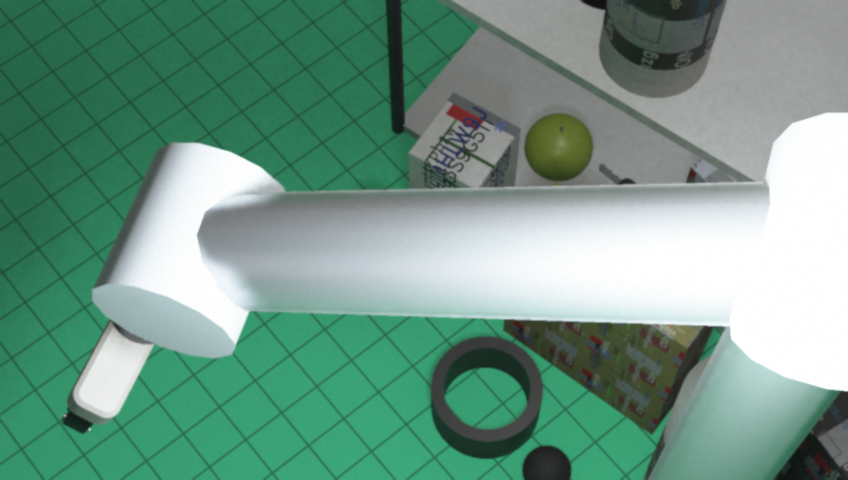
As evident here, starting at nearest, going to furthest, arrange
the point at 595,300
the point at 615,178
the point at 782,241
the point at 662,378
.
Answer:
the point at 782,241 → the point at 595,300 → the point at 662,378 → the point at 615,178

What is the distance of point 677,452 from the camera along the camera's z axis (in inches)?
31.45

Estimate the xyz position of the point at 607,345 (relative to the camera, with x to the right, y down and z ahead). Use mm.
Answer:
(153, 88, 1231)

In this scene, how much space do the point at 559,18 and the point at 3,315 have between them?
58.7cm

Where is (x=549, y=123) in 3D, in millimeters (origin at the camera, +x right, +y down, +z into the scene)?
(118, -109, 1380)

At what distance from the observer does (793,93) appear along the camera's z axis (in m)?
1.167

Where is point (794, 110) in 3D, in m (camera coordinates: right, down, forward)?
(0.292, -0.102, 1.160)

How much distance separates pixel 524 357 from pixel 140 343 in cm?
49.9

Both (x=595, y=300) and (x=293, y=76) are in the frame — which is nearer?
(x=595, y=300)

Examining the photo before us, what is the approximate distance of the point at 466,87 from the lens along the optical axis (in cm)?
146.7

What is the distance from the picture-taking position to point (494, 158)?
122.3cm

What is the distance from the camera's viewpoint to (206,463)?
4.288 feet

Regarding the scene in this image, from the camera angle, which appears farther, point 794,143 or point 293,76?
point 293,76

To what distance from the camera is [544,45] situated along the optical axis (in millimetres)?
1189

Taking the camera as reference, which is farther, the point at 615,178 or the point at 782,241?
the point at 615,178

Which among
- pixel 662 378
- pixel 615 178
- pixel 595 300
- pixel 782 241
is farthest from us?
pixel 615 178

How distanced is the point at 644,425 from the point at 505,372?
0.134 m

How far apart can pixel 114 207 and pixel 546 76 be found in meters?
0.444

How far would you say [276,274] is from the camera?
2.307ft

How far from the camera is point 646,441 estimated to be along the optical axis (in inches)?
51.74

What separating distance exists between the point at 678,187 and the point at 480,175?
1.983 ft

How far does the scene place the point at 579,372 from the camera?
4.320 ft

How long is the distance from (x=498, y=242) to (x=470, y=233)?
1.5cm
